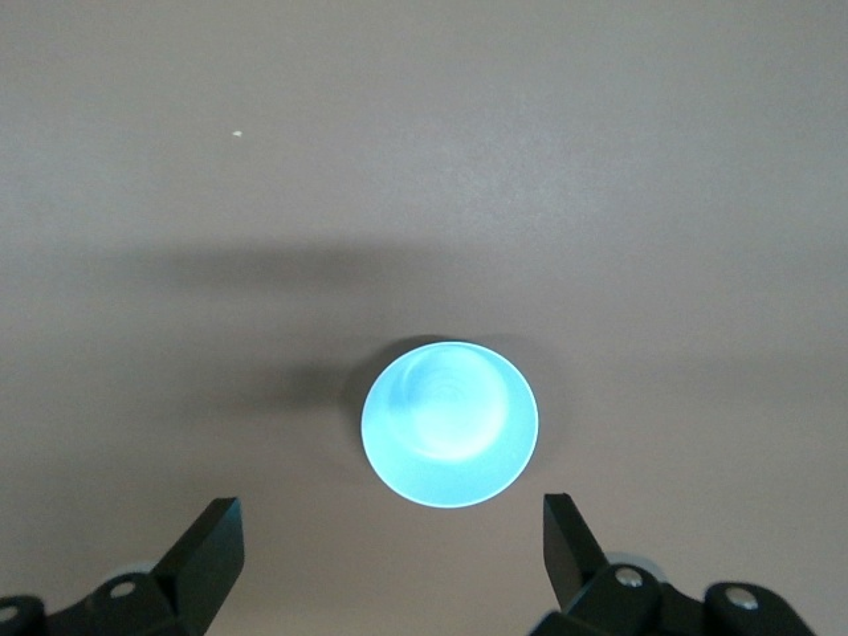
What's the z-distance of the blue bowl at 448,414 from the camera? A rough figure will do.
Approximately 0.39 m.
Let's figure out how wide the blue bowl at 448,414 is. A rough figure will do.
Approximately 0.12 m.
